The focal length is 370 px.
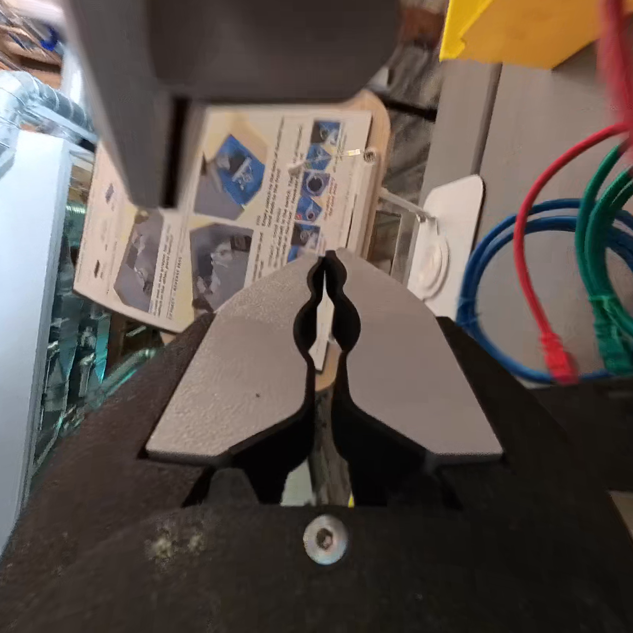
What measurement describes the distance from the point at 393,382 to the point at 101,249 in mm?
561

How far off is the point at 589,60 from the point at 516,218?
185mm

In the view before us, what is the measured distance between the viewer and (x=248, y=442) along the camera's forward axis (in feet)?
0.22

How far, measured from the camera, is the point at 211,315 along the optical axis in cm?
9.6

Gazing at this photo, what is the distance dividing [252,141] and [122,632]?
0.43 metres

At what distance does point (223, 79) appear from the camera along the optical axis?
6.8 cm

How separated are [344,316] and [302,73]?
0.195ft

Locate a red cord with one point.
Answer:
(521, 227)

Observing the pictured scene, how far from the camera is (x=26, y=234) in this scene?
2.50m

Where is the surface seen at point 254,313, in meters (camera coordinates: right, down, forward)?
(-0.016, -0.001, 0.096)

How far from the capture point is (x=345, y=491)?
3.46 metres

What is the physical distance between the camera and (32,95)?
2.29 m

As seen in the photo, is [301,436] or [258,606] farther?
[301,436]

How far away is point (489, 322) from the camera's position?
361 millimetres

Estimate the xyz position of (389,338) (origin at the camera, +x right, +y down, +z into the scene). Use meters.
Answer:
(0.018, 0.005, 0.088)

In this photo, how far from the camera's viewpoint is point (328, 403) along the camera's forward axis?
187.35 inches

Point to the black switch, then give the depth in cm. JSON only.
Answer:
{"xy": [621, 430], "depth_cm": 18.3}
